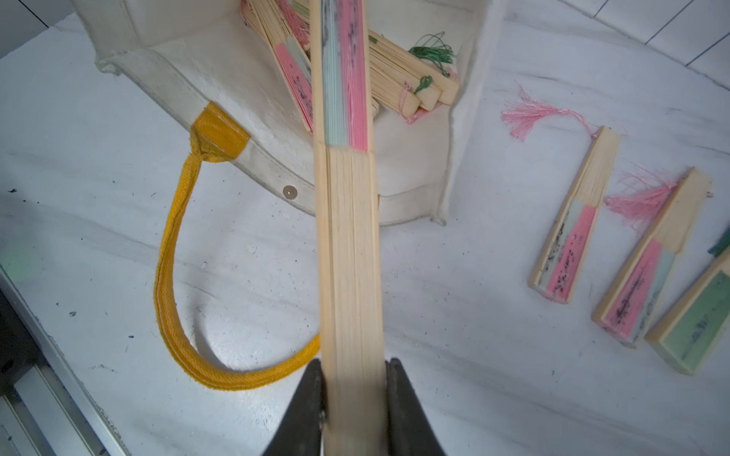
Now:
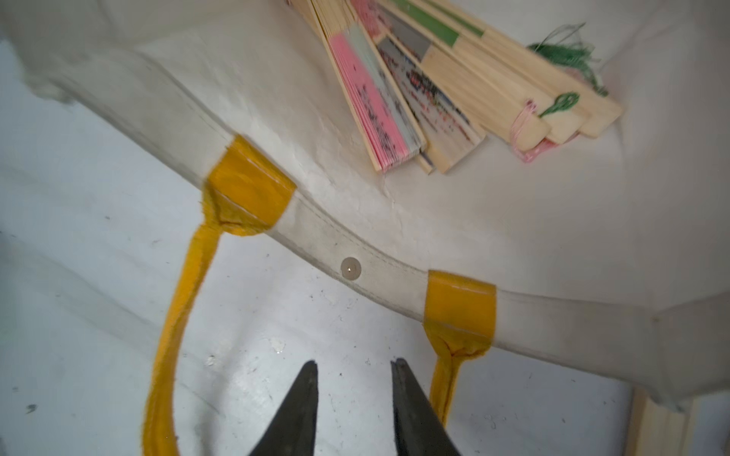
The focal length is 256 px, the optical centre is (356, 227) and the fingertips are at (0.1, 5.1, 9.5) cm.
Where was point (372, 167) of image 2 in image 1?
[304, 130]
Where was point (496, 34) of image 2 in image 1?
[384, 41]
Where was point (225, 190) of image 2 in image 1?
[204, 132]
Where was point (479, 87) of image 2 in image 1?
[374, 76]
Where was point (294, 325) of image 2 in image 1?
[262, 235]
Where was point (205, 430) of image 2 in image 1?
[205, 308]
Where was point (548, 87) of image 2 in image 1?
[416, 73]
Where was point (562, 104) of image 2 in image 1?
[424, 84]
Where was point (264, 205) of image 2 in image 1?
[229, 145]
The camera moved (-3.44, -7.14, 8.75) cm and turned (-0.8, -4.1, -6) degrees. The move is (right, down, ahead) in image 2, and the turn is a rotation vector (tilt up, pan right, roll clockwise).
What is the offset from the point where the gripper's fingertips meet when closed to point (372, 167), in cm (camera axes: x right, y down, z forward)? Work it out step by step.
Same point in image 1: (304, 130)
Lens distortion: small, but non-square pixels can throw off triangulation
Depth by eye ≈ 17.5 cm
Right of the camera ≈ 1.0 cm
Down from the camera ≈ -3.8 cm
Offset = (right, down, depth) − fingertips = (1.0, -3.8, 17.5) − (0.1, 5.1, 9.5) = (0.9, -8.9, 8.0) cm
Between the fingers? no
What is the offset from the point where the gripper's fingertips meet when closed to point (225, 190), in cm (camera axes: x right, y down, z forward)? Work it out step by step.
Same point in image 1: (204, 132)
Lens distortion: small, but non-square pixels can throw off triangulation
Depth by eye ≈ 11.8 cm
Right of the camera = (x − centre x) × depth / focal length = (225 − 356) × 11.8 / 256 = -6.0 cm
Down from the camera = (y − centre y) × depth / focal length = (190 − 227) × 11.8 / 256 = -1.7 cm
Offset = (right, down, depth) − fingertips = (-6.0, -1.7, 11.8) − (0.1, 5.1, 9.5) = (-6.1, -6.8, 2.3) cm
Between the fingers? no
